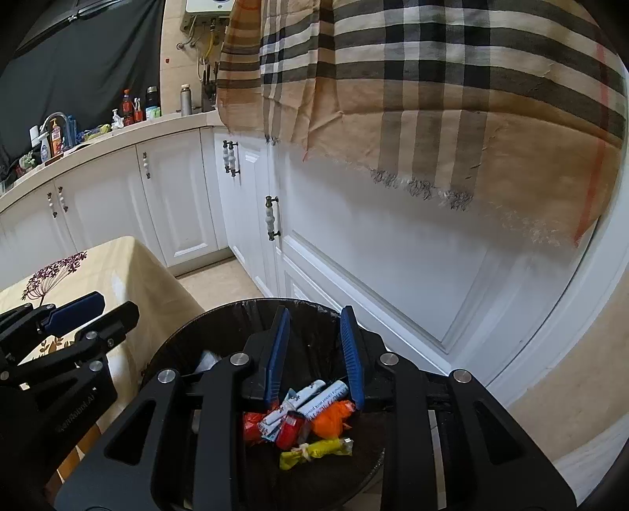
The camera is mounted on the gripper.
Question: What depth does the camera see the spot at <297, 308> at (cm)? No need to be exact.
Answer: 31 centimeters

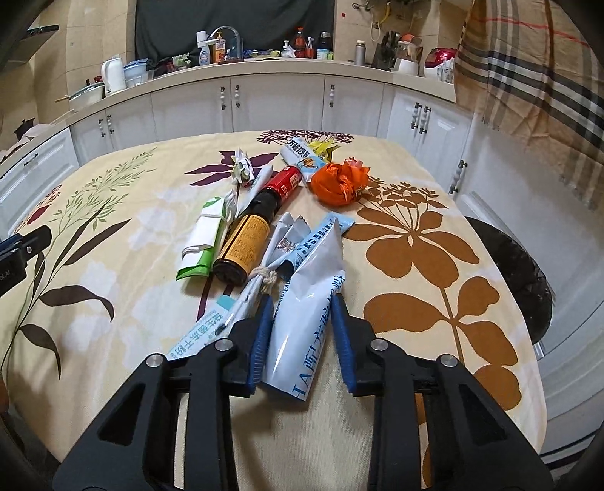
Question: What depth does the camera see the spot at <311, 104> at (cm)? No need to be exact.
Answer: 97 centimeters

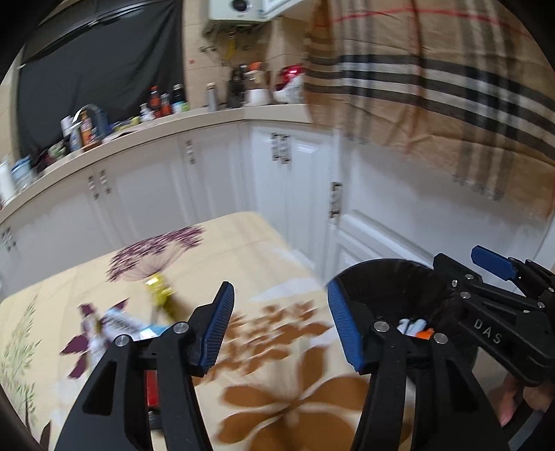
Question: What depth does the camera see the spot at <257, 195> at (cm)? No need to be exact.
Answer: 118 centimeters

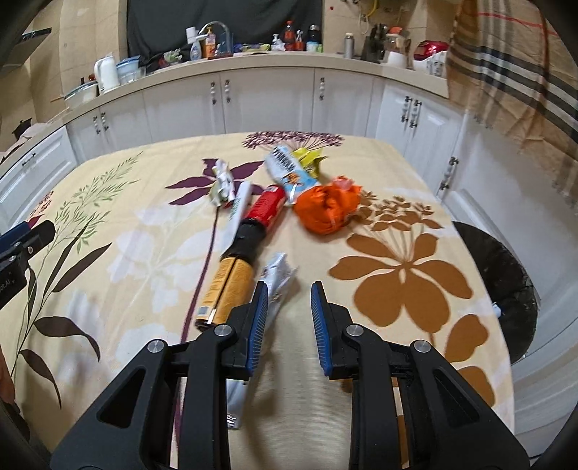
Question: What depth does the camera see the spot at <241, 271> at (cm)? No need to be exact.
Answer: 14 centimeters

